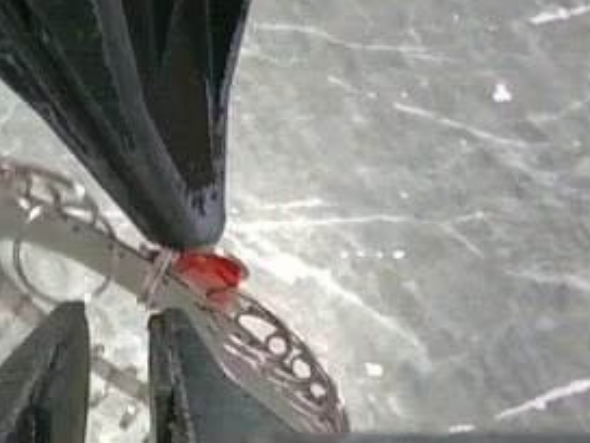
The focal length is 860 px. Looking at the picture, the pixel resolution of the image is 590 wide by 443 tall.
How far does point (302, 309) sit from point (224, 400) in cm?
38.1

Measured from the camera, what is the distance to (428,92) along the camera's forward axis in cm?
55.6

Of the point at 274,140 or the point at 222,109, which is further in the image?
the point at 274,140

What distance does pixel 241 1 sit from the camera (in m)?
0.158

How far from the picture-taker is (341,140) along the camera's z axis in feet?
1.745

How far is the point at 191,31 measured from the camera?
0.152m

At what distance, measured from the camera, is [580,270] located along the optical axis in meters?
0.516

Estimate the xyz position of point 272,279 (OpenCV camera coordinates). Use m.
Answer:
(-0.014, 0.032, 0.484)

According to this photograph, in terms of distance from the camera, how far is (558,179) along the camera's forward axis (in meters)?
0.542

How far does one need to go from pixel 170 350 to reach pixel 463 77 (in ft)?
1.556

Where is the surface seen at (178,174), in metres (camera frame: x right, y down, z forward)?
(-0.021, -0.008, 0.149)

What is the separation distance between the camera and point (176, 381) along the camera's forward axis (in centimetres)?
10.7

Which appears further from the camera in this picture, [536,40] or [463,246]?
[536,40]

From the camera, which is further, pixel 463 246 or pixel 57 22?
pixel 463 246

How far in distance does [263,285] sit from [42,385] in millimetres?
383

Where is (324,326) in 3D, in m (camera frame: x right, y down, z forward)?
(0.014, 0.058, 0.476)

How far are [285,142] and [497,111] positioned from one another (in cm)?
13.6

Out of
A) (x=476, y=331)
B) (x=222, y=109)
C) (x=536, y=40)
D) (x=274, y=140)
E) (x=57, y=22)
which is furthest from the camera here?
(x=536, y=40)

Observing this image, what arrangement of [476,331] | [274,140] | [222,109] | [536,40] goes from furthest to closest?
[536,40] → [274,140] → [476,331] → [222,109]

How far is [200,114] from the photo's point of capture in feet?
0.509

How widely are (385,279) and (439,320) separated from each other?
37mm

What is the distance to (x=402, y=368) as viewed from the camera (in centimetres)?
47.3

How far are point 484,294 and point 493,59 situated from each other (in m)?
0.164
